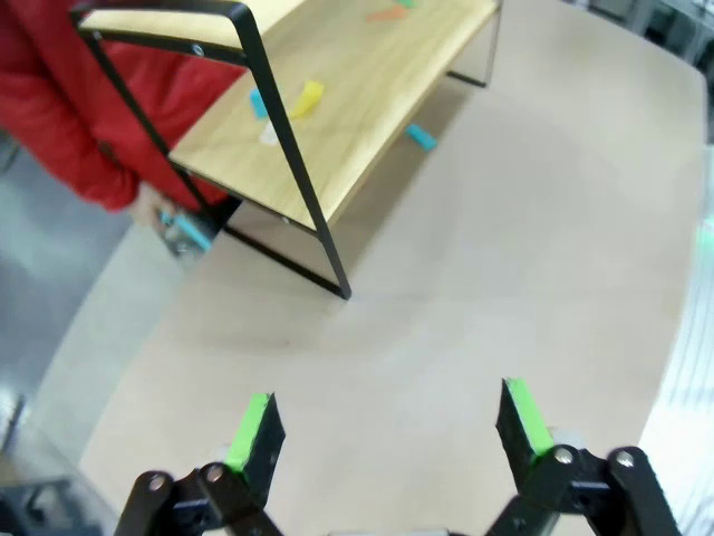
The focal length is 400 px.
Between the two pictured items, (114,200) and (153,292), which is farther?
(153,292)

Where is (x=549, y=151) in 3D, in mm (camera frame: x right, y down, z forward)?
(266, -177, 520)

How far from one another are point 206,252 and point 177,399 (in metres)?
0.195

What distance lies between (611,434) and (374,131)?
0.413 meters

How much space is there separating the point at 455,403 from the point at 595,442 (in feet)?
0.560

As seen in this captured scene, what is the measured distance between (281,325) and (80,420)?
1516mm

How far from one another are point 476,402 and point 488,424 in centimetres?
2.8

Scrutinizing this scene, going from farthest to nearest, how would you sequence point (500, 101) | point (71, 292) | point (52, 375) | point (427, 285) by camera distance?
point (71, 292), point (52, 375), point (500, 101), point (427, 285)

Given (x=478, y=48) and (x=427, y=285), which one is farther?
(x=478, y=48)

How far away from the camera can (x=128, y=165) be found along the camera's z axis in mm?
590

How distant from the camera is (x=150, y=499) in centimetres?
8.0

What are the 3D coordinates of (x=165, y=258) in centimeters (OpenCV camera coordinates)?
(-83.7, -7.2, 157.8)

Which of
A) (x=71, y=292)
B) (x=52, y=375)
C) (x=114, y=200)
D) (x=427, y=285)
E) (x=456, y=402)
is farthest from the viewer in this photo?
(x=71, y=292)

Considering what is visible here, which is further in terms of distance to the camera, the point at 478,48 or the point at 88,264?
the point at 88,264

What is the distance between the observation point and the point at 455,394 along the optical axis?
41.4 centimetres

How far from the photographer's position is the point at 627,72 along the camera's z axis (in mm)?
575

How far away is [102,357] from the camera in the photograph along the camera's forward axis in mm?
1445

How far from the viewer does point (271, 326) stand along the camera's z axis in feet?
1.525

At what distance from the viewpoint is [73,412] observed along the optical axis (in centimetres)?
136.0

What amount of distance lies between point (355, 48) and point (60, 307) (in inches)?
74.93

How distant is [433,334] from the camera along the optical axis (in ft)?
1.452

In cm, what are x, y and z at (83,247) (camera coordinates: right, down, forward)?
(-138.7, -13.9, 166.7)

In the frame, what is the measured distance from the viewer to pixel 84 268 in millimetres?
1622
